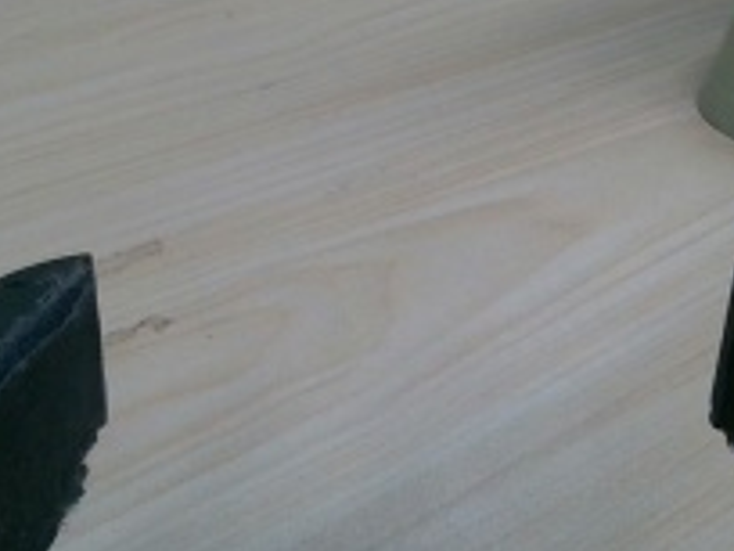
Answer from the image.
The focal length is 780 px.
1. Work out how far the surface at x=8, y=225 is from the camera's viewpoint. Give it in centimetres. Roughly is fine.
22
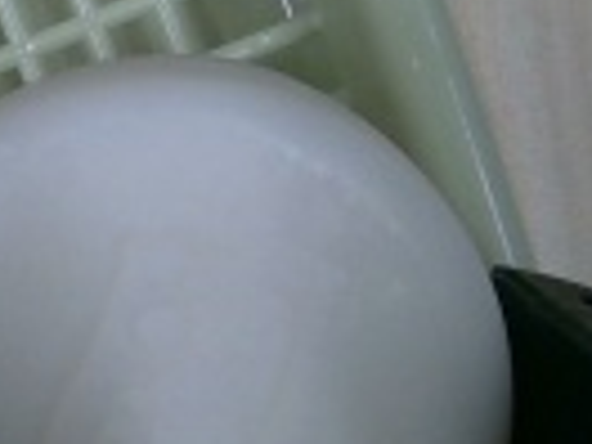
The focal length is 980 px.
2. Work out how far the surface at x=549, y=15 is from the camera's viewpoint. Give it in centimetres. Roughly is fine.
15
